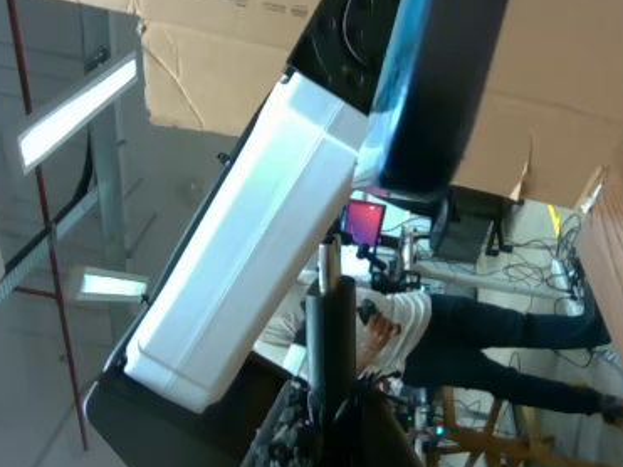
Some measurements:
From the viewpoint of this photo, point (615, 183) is 706 mm away.
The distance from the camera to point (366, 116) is 232 mm.
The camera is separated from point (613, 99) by 675 mm.
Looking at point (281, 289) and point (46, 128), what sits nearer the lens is point (281, 289).
